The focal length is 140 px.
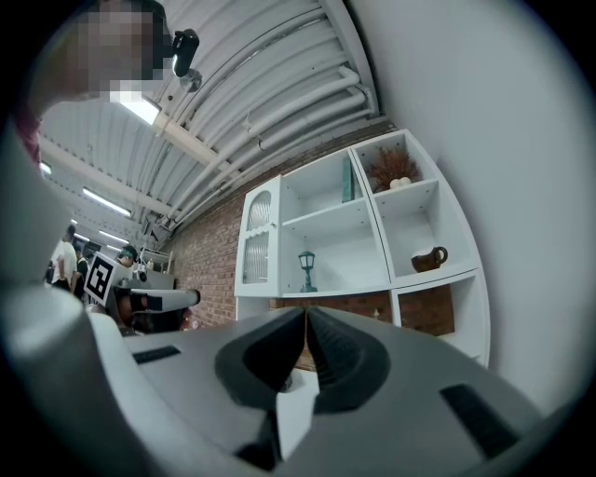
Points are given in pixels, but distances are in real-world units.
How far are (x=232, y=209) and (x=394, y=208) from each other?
1.66 m

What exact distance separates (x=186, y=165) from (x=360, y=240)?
2.50m

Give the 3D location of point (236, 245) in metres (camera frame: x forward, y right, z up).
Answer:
(1.319, -0.644, -0.089)

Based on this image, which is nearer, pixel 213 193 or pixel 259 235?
pixel 259 235

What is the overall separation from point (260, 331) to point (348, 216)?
0.60 meters

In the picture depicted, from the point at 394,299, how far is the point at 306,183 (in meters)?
0.74

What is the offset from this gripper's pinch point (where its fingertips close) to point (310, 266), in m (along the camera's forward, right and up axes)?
(0.503, 0.049, -0.081)

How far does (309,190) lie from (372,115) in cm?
107.2

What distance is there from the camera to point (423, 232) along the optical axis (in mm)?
538

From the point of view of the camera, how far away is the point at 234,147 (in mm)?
1151

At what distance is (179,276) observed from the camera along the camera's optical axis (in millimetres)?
1945

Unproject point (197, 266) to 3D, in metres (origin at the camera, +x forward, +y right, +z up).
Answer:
(1.633, -1.396, -0.412)

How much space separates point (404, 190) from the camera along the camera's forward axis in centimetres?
43.0

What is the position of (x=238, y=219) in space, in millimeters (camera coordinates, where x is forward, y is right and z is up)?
(1448, -676, 186)

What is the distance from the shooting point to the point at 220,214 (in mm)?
1734

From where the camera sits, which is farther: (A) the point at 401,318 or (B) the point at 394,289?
(A) the point at 401,318

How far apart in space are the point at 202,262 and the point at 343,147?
2.05 meters

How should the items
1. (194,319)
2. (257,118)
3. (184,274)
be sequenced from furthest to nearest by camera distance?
(184,274) → (194,319) → (257,118)

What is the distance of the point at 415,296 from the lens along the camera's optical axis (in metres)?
0.54

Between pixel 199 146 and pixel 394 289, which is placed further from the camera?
pixel 199 146

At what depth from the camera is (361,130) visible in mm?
1039

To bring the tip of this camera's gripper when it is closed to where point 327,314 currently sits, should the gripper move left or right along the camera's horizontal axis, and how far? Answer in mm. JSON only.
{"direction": "right", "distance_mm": 26}

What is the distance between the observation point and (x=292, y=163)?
4.331ft

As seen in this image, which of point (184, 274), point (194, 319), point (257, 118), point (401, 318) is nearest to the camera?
point (401, 318)

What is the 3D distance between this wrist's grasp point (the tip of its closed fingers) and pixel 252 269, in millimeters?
606

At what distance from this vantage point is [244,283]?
0.66 meters

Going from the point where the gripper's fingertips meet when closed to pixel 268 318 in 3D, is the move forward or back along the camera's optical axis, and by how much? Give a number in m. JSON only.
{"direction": "back", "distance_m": 0.023}
